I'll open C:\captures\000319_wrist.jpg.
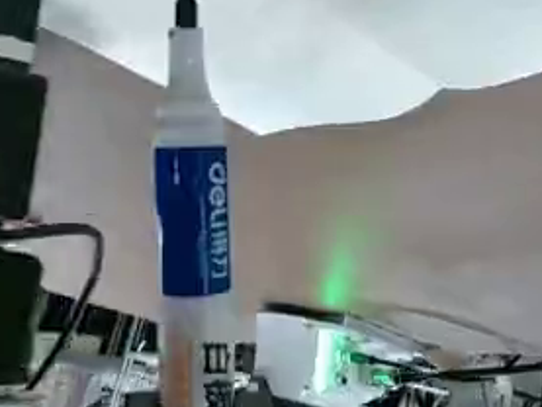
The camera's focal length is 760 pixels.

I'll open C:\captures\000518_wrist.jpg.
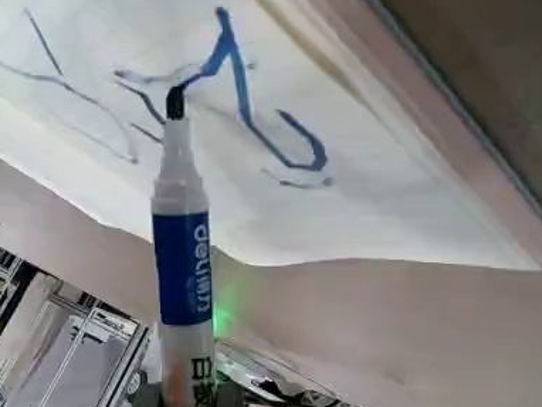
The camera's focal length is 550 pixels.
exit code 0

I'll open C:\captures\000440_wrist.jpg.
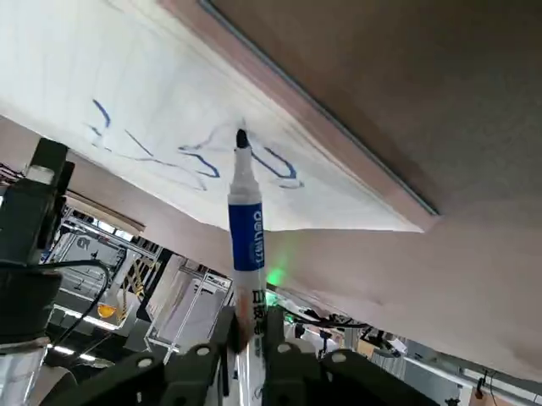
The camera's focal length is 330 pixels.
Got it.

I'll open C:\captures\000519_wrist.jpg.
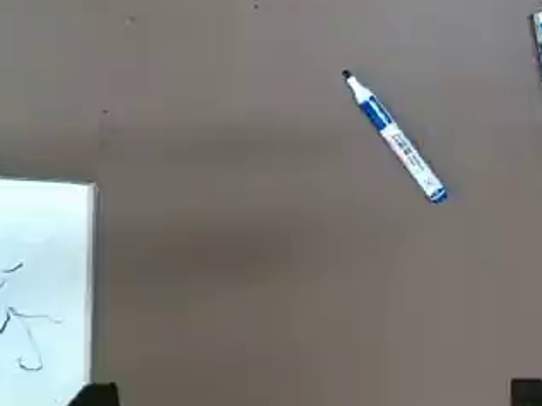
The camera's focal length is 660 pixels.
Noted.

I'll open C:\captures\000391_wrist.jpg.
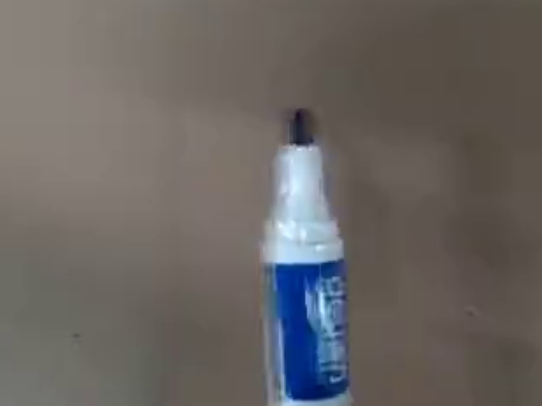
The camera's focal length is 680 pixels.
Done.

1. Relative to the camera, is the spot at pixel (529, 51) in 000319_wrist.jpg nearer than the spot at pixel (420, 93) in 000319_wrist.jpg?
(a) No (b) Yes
(b)
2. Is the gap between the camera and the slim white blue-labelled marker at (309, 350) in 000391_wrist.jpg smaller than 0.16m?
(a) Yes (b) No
(a)
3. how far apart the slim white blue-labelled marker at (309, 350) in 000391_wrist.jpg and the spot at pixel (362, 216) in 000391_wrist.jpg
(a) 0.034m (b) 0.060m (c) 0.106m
(b)
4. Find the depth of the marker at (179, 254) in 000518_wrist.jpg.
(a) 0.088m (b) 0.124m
(b)
